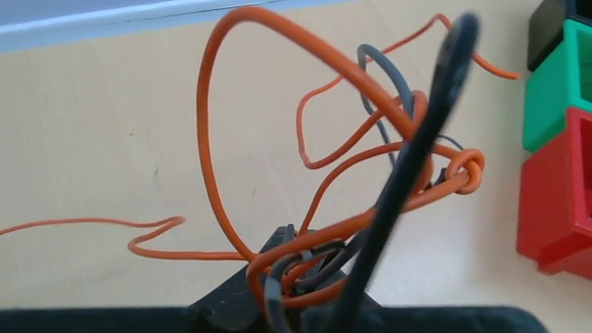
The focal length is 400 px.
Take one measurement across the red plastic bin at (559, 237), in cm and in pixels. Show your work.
True span: about 14.1 cm
Edges: (577, 108), (577, 274)
Span in pixels = 274 - 108 = 166 px
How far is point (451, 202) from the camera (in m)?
0.363
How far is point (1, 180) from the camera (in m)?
0.295
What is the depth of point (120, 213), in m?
0.301
